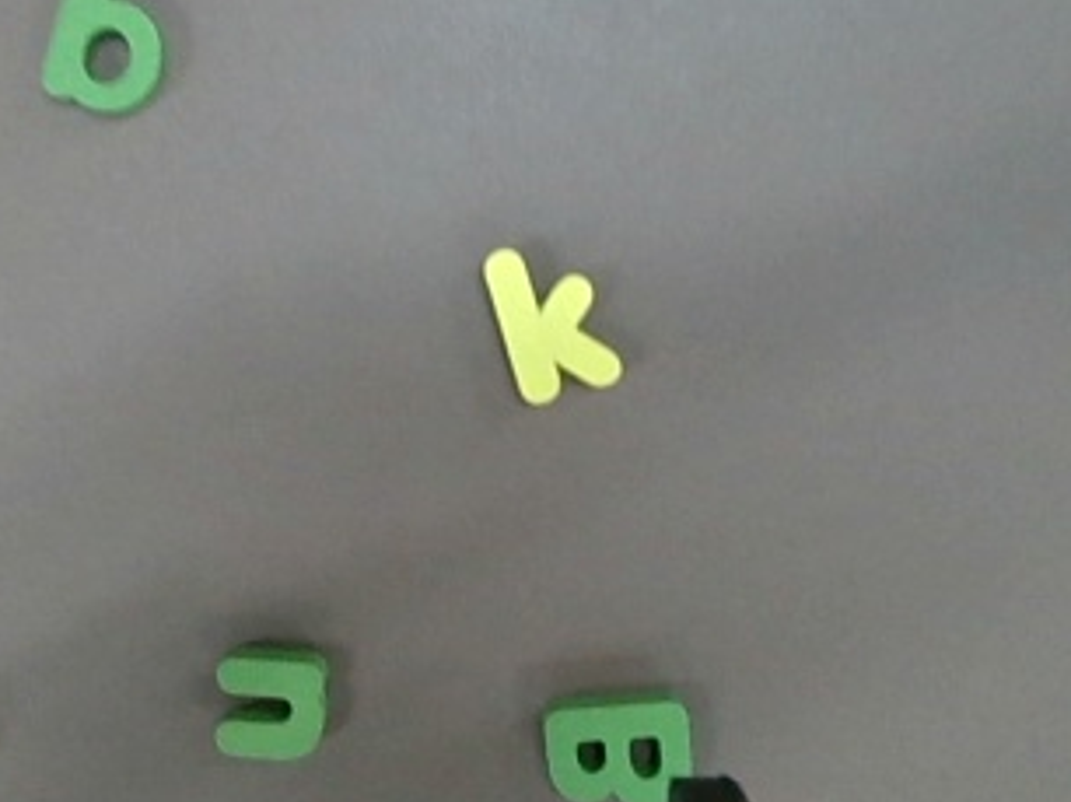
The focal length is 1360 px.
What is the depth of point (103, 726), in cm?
31.1
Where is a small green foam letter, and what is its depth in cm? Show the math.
Position in the image: (278, 681)
Opposite edges: (273, 646), (273, 758)
Apparent span = 758 − 646 = 112 px
Real span ≈ 2.5 cm
Distance from the camera = focal length × real span / apparent span = 1360 × 2.5 / 112 = 30.4 cm
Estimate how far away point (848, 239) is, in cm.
28.6
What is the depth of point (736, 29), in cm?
28.4
